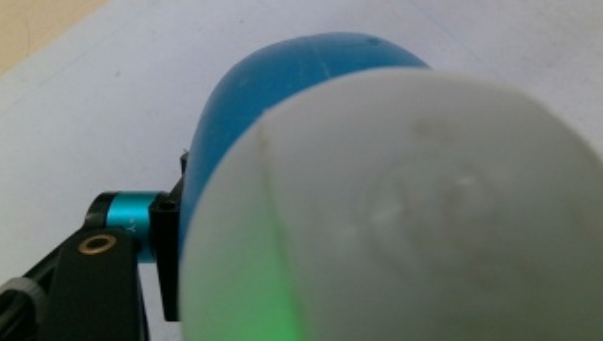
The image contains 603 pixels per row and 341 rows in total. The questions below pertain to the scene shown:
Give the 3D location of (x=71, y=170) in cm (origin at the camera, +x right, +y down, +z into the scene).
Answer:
(-14.0, 0.0, 22.9)

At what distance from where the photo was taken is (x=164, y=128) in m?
0.235

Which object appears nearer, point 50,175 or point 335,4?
point 50,175

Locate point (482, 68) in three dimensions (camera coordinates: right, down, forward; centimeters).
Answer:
(11.2, -6.4, 23.8)

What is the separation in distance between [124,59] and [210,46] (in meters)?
0.058

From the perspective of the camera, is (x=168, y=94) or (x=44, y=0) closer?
(x=168, y=94)

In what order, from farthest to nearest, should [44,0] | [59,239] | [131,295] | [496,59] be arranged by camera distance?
[44,0]
[496,59]
[59,239]
[131,295]

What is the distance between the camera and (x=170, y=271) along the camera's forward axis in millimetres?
90

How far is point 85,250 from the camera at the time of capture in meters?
0.074

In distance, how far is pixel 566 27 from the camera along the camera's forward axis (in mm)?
243

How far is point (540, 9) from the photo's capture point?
0.810 feet

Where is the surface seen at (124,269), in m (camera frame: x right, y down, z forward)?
(-0.033, 0.018, 0.070)

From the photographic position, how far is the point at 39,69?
0.817 feet

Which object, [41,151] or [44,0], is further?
[44,0]

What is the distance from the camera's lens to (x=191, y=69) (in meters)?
0.245

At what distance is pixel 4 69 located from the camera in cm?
26.2

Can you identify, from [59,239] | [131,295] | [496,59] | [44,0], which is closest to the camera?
[131,295]

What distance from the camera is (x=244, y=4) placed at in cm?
25.6

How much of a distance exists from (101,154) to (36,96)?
64mm

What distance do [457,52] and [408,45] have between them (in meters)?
0.031

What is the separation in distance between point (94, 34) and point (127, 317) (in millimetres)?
255

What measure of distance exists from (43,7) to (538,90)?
0.346 meters

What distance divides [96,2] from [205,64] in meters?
0.108
